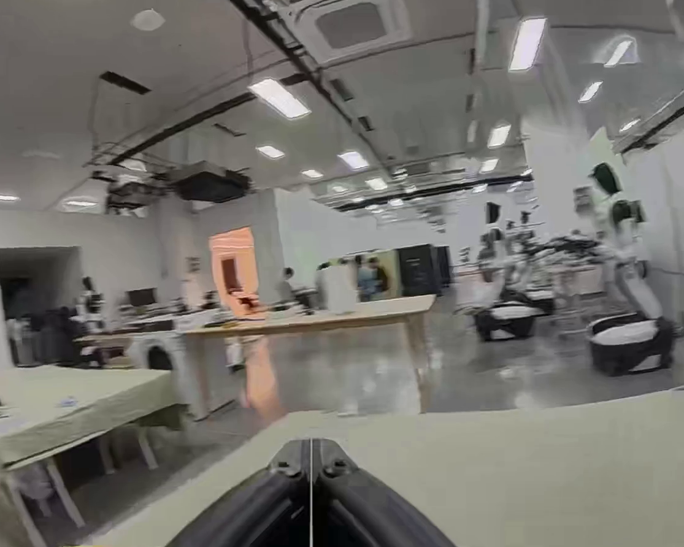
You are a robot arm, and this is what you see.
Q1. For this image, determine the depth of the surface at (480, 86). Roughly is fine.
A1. Depth: 6.40 meters.

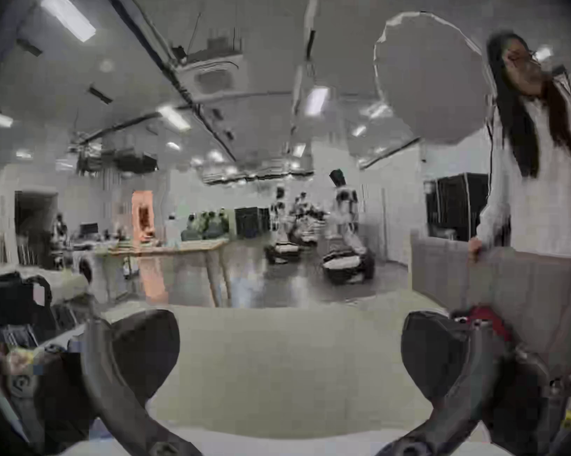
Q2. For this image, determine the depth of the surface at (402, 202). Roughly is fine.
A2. Depth: 2.71 meters.

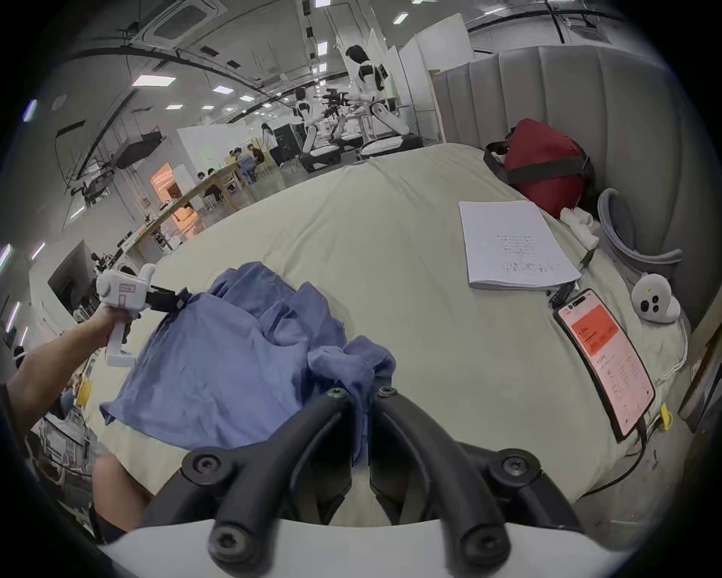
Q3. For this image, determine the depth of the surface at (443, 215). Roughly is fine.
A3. Depth: 0.35 meters.

